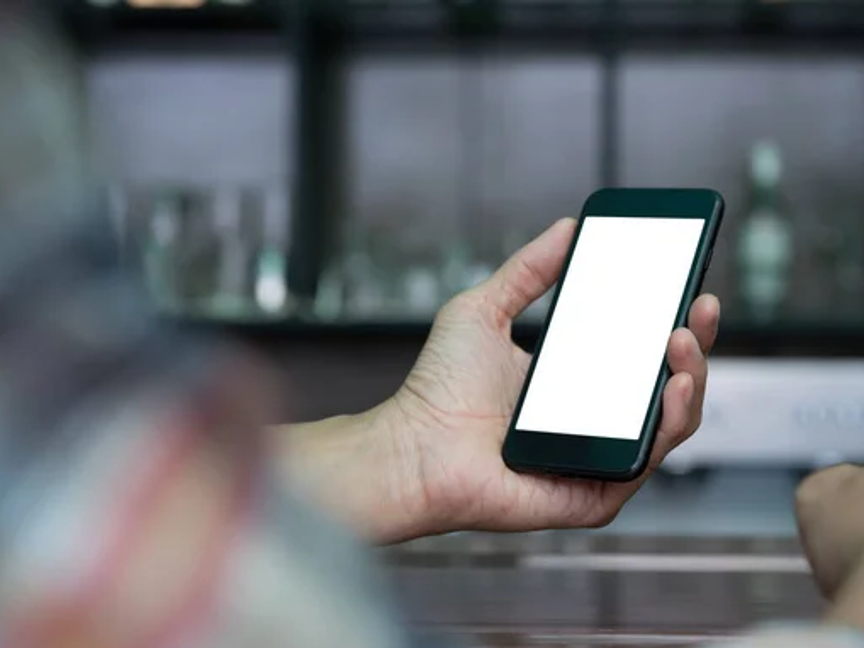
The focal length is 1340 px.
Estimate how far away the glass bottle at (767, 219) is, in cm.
248.4
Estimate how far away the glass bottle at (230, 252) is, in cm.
248.6
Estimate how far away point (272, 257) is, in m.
2.473
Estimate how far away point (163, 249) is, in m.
2.467
